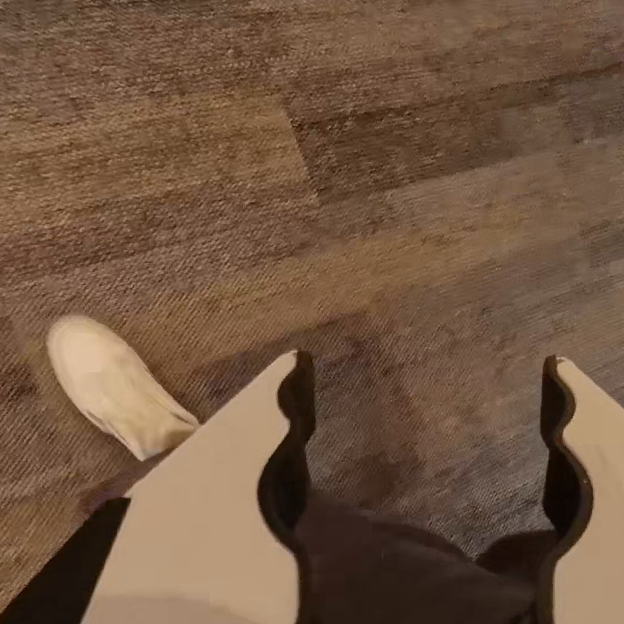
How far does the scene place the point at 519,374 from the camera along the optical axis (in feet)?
3.899

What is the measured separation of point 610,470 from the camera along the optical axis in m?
0.089

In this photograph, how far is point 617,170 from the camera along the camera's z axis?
1.342m

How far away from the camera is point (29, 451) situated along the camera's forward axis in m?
0.980

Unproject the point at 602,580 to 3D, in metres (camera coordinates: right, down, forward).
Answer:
(0.036, 0.033, 0.070)

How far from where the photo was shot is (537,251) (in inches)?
49.39

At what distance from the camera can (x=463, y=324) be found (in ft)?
3.874

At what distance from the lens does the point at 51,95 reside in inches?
43.37

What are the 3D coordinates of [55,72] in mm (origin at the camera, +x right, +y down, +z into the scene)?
(-346, -327, 1109)

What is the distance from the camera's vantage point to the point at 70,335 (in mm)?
980

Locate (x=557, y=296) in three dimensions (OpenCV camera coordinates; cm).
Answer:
(50.4, -2.9, 124.5)

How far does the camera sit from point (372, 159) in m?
1.206
